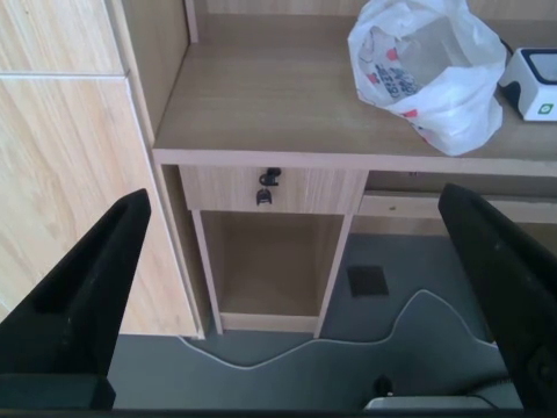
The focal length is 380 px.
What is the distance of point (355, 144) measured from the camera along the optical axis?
1.855ft

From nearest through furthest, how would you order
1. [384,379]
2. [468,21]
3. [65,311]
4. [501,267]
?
[65,311] → [501,267] → [468,21] → [384,379]

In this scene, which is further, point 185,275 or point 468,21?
point 185,275

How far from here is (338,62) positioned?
71.0cm

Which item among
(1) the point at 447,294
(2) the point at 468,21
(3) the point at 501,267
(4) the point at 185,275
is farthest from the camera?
(1) the point at 447,294

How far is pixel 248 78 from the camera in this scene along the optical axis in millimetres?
661

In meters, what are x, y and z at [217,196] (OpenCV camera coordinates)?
(-0.100, -0.019, 0.619)

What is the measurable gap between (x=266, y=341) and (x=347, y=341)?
0.22 meters

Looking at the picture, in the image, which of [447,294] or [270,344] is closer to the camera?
[270,344]

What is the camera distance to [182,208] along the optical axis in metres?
0.68

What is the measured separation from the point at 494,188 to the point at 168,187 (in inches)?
21.04

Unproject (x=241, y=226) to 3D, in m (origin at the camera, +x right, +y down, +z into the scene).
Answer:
(-0.109, 0.054, 1.114)

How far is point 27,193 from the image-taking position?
0.58 m

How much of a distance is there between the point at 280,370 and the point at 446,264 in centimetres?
61.1

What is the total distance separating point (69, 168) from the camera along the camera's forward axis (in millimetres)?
552

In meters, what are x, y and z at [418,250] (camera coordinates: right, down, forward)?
(0.437, 0.131, 1.235)

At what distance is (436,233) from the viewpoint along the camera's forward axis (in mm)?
1282

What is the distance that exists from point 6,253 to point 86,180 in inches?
11.26

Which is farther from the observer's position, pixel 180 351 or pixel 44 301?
pixel 180 351

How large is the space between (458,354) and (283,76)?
865 mm

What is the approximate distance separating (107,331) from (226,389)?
96.4cm

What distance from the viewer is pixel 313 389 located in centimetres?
97.1

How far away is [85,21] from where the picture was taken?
1.336 ft
